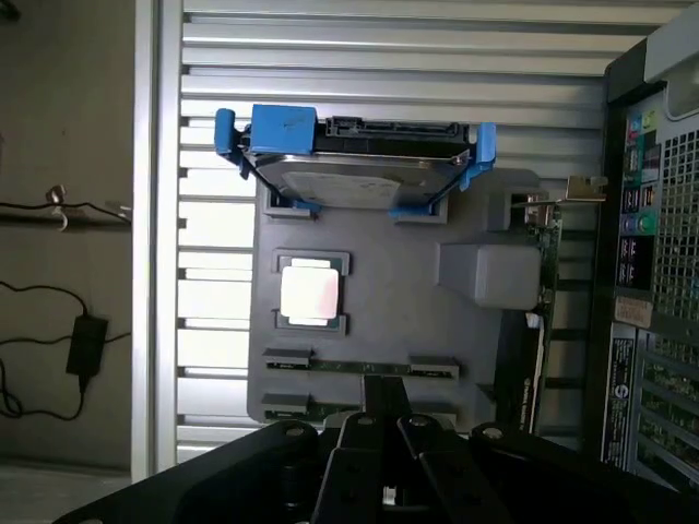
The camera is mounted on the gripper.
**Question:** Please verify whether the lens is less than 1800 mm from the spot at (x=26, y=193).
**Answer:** Yes

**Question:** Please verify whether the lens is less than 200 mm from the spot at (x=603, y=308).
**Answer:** No

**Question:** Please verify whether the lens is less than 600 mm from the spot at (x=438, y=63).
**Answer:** Yes

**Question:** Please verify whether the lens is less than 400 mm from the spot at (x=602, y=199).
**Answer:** Yes

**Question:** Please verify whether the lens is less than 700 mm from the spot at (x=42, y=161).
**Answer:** No

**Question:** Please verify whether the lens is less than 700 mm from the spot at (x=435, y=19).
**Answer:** Yes

